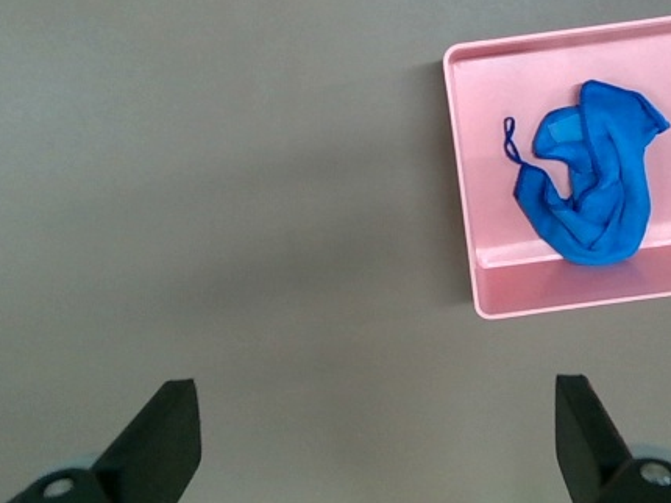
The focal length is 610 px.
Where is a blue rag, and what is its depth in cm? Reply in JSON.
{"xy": [598, 135], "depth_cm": 57.2}
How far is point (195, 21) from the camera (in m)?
0.590
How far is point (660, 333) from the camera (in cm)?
64.1
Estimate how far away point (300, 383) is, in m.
0.658
